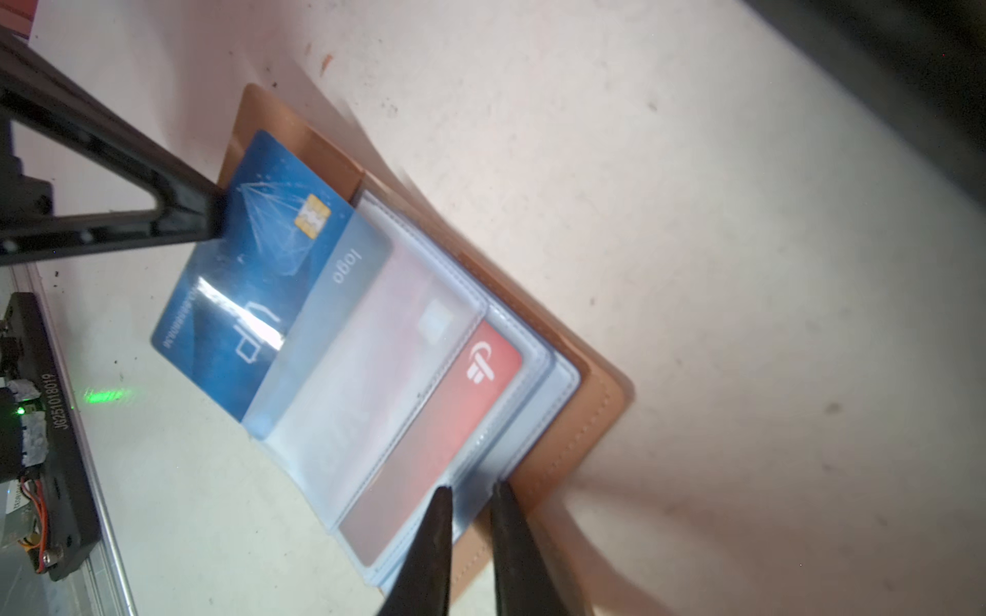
Operator: How far from the red card seen at x=484, y=368 is the blue credit card seen at x=272, y=287?
Robot: 2.9 inches
Operator: Tell me the width of the red card seen at x=484, y=368 in the real world.
Robot: 0.6 inches
Operator: What is the distance between the camera and the red card seen at x=484, y=368?
Robot: 3.6 inches
Operator: What distance separates the blue credit card seen at x=272, y=287 from the camera?
Robot: 4.4 inches
